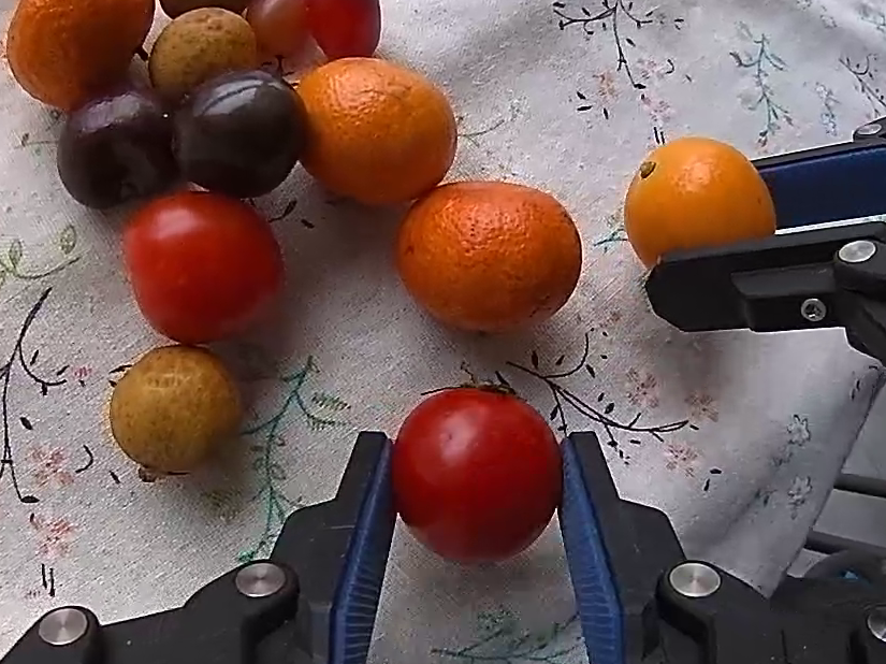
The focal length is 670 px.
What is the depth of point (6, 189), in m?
0.128
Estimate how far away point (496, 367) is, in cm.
15.6
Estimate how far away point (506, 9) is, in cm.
18.3
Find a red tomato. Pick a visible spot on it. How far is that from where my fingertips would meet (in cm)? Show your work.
Where the fingertips would meet: pixel (474, 459), depth ≈ 13.1 cm
Red tomato: pixel (477, 474), depth ≈ 10.5 cm
Ahead = object depth - fingertip depth = 10.5 - 13.1 = -2.6 cm
Right of the fingertips ≈ 0.0 cm
Down from the fingertips ≈ -0.4 cm
Total distance = √(ahead² + right² + down²) = √((-2.6)² + 0.0² + (-0.4)²) = 2.6 cm
